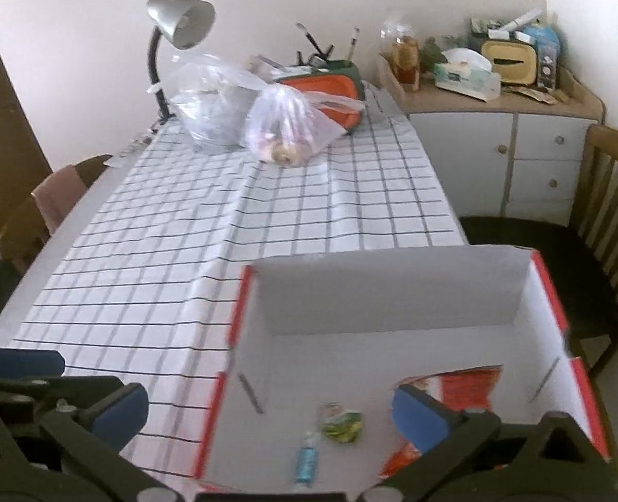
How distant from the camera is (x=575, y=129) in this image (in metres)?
0.804

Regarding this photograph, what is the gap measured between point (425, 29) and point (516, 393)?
1050 mm

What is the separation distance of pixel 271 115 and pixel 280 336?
451mm

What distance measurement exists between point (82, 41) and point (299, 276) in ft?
3.902

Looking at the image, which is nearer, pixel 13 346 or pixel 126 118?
pixel 13 346

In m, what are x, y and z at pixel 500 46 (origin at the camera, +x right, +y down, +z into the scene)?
(0.530, -0.571, 0.845)

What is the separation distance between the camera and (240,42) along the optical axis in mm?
1022

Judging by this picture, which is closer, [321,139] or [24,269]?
[321,139]

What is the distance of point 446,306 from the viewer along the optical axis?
1.204ft

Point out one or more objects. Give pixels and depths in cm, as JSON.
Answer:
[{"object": "box", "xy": [529, 325], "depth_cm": 32.0}, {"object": "red snack bag", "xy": [459, 386], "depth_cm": 27.8}, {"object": "blue candy", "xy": [306, 462], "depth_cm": 28.9}, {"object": "tablecloth", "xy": [280, 204], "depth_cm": 62.2}, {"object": "green-and-white packet", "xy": [339, 420], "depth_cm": 31.0}]

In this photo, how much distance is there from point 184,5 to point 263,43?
0.341m

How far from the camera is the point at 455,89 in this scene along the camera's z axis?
879mm

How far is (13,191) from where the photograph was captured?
6.601 ft

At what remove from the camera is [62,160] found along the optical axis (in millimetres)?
1230

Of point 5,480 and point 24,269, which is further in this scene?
point 24,269

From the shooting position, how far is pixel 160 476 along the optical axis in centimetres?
29.7

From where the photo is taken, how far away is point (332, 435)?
30.5 cm

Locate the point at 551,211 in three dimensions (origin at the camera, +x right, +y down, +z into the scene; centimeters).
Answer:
(71.7, -13.7, 96.7)
